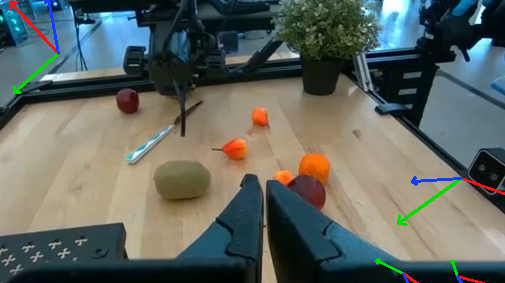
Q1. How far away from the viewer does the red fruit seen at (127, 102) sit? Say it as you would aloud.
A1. Sixty centimetres

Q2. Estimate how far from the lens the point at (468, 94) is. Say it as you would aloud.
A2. Two hundred fifty-one centimetres

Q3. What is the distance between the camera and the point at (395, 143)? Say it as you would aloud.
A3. Fifty-two centimetres

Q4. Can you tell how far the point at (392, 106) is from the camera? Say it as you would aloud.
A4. Sixty centimetres

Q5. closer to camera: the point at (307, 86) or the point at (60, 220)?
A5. The point at (60, 220)

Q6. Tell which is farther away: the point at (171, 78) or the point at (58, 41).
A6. The point at (58, 41)

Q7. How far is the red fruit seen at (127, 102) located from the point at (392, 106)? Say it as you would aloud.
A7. Forty-nine centimetres

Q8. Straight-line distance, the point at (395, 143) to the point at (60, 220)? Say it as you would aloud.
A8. Forty-eight centimetres

